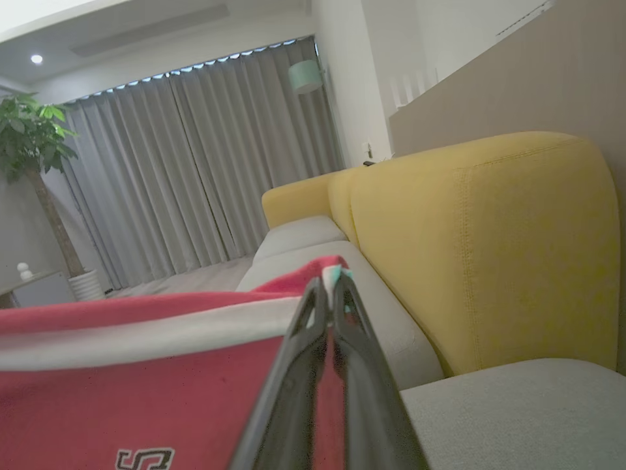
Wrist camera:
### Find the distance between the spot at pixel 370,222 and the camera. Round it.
1.2 metres

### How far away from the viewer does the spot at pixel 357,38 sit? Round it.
1.9 metres

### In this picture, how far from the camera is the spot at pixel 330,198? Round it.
2.5 metres

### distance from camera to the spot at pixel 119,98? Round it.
3.5 metres

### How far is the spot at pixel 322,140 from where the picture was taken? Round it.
3.6 metres

